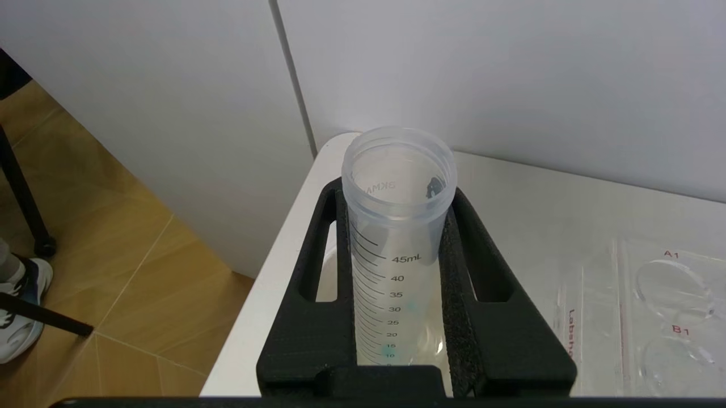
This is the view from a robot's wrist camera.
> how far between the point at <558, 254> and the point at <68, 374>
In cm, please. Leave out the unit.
125.8
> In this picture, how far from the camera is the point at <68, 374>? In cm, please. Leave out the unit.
98.4
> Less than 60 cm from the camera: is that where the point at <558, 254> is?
Yes.
